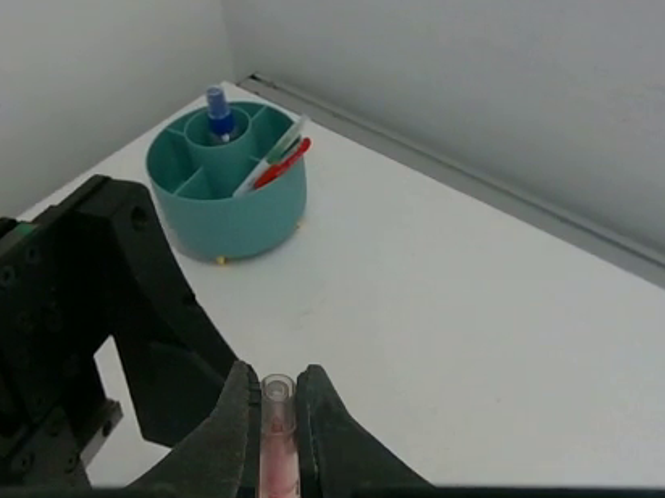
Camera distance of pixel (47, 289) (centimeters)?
17.1 centimeters.
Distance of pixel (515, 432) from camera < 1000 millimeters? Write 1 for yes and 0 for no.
1
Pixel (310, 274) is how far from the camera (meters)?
0.605 meters.
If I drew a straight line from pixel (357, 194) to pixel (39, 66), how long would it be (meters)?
0.404 meters.
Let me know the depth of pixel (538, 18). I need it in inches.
23.3 inches.
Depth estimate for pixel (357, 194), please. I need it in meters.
0.678 meters.
